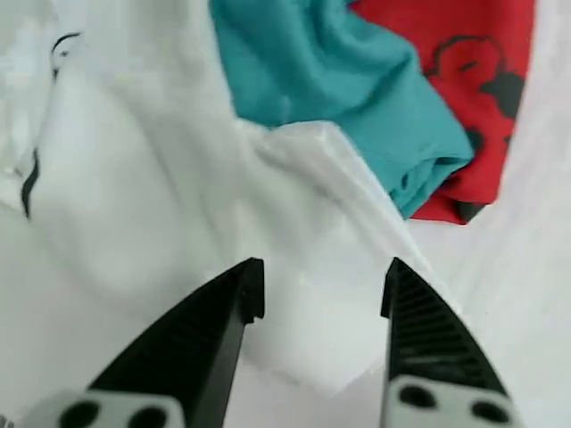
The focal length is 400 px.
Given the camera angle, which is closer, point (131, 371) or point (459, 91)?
point (131, 371)

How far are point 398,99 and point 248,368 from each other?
14.1 cm

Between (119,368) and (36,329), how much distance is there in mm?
178

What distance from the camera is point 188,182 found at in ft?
0.65

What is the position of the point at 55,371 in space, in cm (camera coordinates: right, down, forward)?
(-12.1, 8.9, 22.4)

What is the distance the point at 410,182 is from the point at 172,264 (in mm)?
120

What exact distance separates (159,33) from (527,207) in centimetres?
18.9

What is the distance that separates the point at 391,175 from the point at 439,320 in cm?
6.9

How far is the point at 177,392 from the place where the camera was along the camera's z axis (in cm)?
7.8

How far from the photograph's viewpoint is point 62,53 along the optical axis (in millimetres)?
214

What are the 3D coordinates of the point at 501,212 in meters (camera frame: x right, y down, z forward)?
(0.102, 0.002, 0.184)

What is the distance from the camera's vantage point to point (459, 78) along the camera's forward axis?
0.17m

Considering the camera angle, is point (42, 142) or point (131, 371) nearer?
point (131, 371)

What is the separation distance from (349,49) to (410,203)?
0.07 m

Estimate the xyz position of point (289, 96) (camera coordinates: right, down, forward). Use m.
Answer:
(0.006, -0.050, 0.179)

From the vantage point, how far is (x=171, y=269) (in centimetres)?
20.5

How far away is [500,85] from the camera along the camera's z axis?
6.66 inches

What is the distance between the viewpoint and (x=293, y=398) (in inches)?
7.68

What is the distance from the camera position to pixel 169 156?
199 mm

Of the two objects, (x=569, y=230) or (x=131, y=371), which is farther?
(x=569, y=230)

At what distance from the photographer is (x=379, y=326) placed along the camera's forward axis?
182mm
